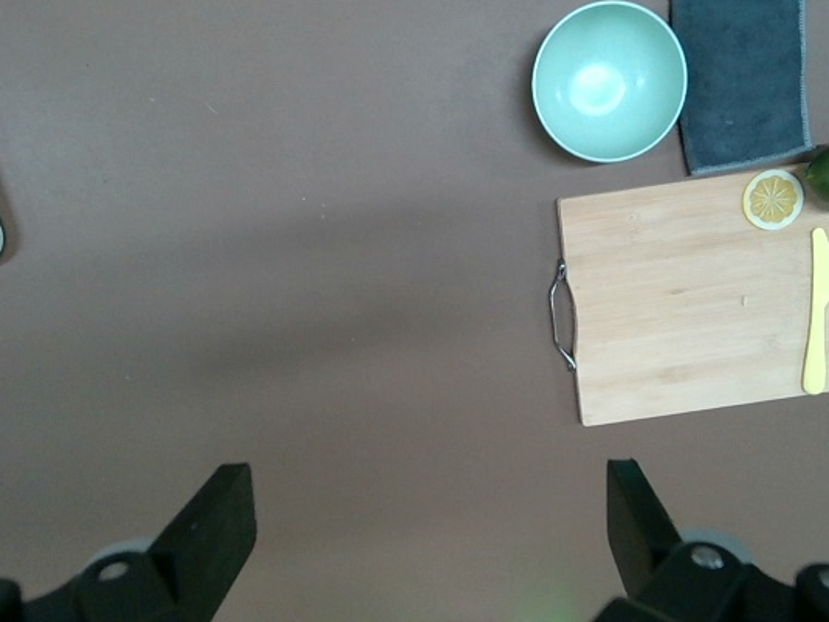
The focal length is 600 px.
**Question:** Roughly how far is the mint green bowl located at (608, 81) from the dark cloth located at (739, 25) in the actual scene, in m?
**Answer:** 0.134

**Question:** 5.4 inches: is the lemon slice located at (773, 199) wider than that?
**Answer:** No

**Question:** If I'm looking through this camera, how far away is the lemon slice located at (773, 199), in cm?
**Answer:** 57.2

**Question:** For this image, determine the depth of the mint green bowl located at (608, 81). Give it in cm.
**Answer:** 54.8

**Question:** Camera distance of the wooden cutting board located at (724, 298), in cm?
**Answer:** 59.3

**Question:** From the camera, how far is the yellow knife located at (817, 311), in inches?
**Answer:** 23.5

